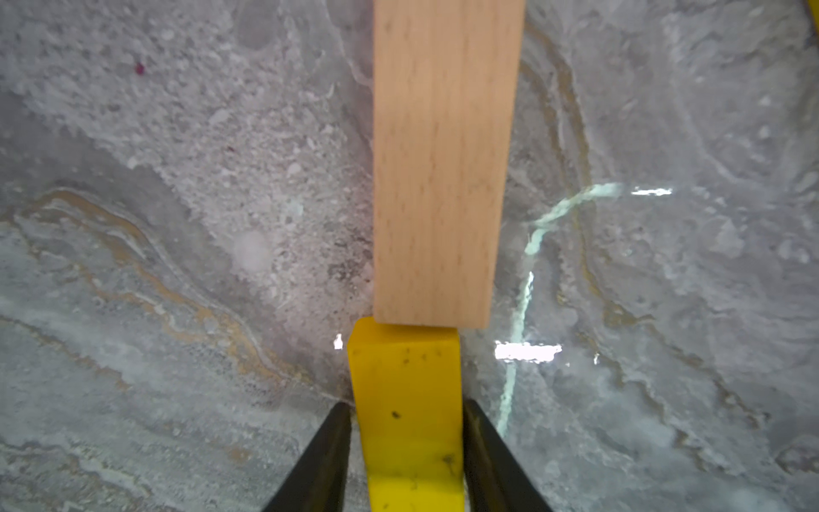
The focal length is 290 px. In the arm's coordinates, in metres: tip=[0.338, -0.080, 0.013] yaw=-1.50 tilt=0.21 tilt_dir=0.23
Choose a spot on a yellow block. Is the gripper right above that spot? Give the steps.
Yellow block: at (408, 398)
Where the gripper would land: (406, 413)
Gap right in the picture ≈ 0.001 m
Gap up in the picture ≈ 0.017 m
Picture right, in the arm's axes = (cos(yaw), sin(yaw)) = (cos(-1.50), sin(-1.50)) = (0.071, -0.997)
Picture up, in the arm's axes = (-sin(yaw), cos(yaw)) = (0.997, 0.071)
Move = gap right * picture right + gap up * picture up = 0.001 * (0.071, -0.997) + 0.017 * (0.997, 0.071) = (0.017, 0.000) m
Target = tip + move = (0.338, -0.080) + (0.017, 0.000) = (0.355, -0.080) m
Length of the move = sqrt(0.017^2 + 0.000^2) = 0.017 m
Lined up (within 0.02 m)? 0.017 < 0.02, so yes
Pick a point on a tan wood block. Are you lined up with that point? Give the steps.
Tan wood block: at (438, 155)
Where the gripper would land: (406, 413)
Gap right in the picture ≈ 0.007 m
Gap up in the picture ≈ 0.077 m
Picture right, in the arm's axes = (cos(yaw), sin(yaw)) = (cos(-1.50), sin(-1.50)) = (0.071, -0.997)
Picture up, in the arm's axes = (-sin(yaw), cos(yaw)) = (0.997, 0.071)
Move = gap right * picture right + gap up * picture up = 0.007 * (0.071, -0.997) + 0.077 * (0.997, 0.071) = (0.077, -0.002) m
Target = tip + move = (0.338, -0.080) + (0.077, -0.002) = (0.415, -0.082) m
Length of the move = sqrt(0.077^2 + (-0.002)^2) = 0.077 m
Lined up (within 0.02 m)? 0.077 >= 0.02, so no
